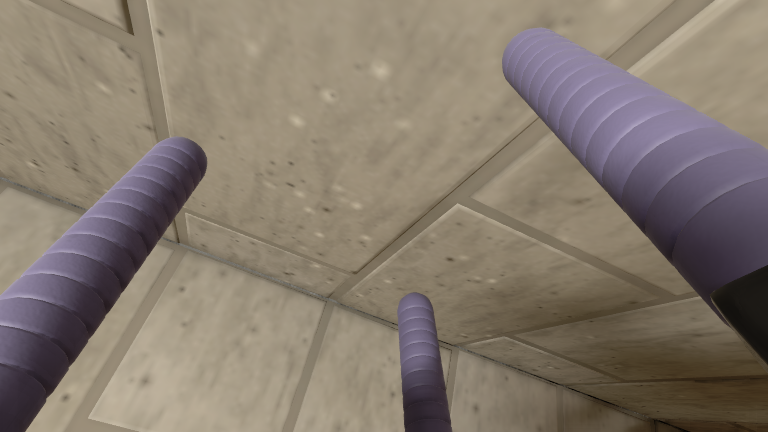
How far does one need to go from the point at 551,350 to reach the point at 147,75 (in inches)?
22.11

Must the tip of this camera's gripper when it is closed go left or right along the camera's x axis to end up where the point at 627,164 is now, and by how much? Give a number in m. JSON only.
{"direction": "right", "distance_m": 0.039}

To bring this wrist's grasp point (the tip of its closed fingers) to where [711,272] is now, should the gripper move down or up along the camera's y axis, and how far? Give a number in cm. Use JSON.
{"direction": "down", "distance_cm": 1.7}

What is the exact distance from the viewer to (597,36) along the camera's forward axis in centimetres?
15.8

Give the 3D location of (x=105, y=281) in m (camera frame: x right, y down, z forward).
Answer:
(-0.059, 0.014, 0.078)

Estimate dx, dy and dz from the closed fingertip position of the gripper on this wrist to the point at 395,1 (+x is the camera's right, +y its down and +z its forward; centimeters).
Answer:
(0.9, -8.5, 2.5)

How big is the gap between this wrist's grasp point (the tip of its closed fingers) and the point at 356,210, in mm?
186

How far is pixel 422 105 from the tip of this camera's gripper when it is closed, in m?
0.091

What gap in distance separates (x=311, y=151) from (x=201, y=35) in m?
0.097

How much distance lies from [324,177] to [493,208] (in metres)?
0.133

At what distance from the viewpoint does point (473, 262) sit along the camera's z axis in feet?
1.166

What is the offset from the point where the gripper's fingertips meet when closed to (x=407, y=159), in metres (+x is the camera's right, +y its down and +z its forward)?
(0.020, -0.028, 0.112)

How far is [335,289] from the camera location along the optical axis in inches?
20.51

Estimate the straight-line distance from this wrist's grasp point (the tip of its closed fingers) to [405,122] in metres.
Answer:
0.097

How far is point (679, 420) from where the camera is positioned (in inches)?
26.79

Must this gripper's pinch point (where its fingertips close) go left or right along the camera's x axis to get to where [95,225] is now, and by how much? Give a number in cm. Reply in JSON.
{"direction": "left", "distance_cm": 6.1}

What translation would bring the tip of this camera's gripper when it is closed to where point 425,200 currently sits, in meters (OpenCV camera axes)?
(0.036, -0.001, 0.147)

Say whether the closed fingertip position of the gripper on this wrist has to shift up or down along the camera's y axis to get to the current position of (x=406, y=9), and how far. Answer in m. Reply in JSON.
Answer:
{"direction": "up", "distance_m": 0.083}

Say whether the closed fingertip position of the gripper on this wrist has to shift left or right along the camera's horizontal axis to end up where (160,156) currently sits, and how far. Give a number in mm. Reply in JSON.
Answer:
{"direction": "left", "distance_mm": 62}

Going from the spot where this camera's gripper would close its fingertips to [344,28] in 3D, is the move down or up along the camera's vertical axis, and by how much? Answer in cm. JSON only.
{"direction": "up", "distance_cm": 8.2}
